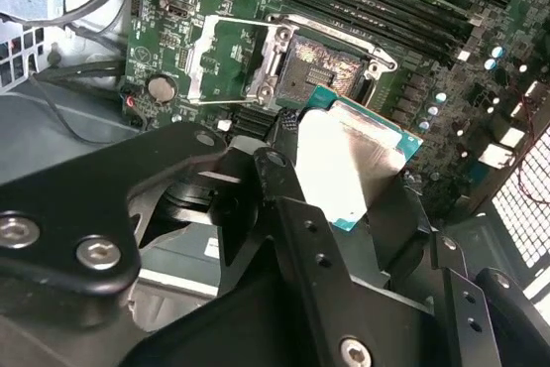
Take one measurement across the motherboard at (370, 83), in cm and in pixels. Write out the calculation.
Physical span: about 32.1 cm
Endpoints: (126, 83), (548, 83)
Apparent span = 548 - 126 = 422 px
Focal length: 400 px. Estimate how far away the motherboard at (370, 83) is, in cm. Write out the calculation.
Distance from the camera = focal length * physical span / apparent span = 400 * 32.1 / 422 = 30.4 cm
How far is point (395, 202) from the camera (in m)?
0.141
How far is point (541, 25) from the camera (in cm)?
27.6
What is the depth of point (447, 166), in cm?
34.6
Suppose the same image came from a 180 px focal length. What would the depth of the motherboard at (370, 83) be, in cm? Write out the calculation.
Distance from the camera = focal length * physical span / apparent span = 180 * 32.1 / 422 = 13.7 cm
